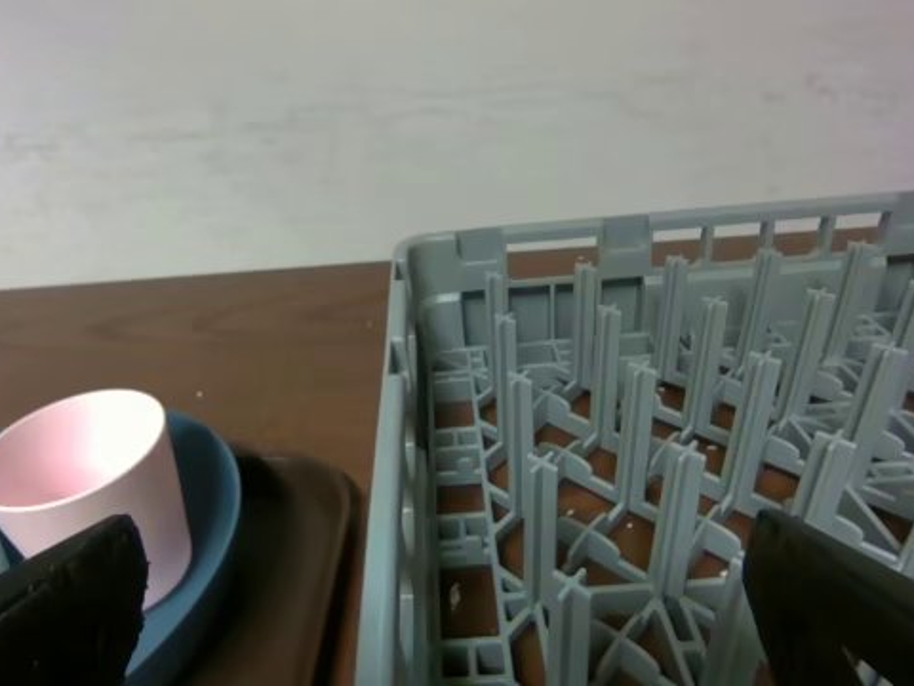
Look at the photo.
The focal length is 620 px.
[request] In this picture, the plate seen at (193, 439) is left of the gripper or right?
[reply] Left, that's it.
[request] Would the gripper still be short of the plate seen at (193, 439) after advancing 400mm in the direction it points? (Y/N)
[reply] N
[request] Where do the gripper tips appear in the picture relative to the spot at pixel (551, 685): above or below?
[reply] The gripper tips appear above the spot at pixel (551, 685) in the picture.
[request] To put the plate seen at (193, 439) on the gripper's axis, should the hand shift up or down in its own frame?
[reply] Go down.
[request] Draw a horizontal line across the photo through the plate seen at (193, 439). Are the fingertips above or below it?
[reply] The fingertips appear below the plate seen at (193, 439) in the photo.
